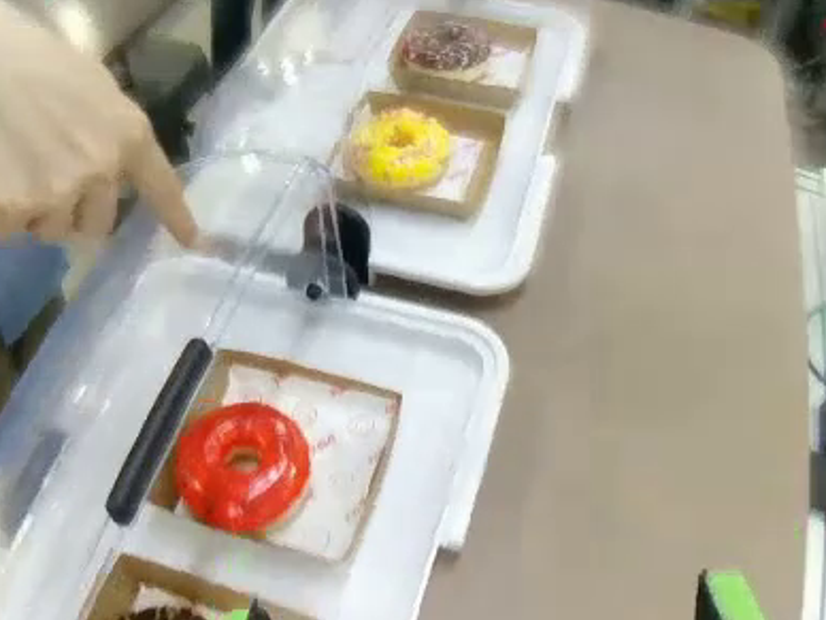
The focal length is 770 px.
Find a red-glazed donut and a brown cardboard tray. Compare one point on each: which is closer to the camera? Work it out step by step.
Red-glazed donut: at (241, 463), depth: about 51.1 cm
Brown cardboard tray: at (473, 124), depth: about 72.1 cm
Compare the depths: 51.1 < 72.1
Closer to the camera: red-glazed donut
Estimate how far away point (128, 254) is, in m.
0.432
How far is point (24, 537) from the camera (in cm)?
33.3
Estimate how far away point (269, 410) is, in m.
0.521
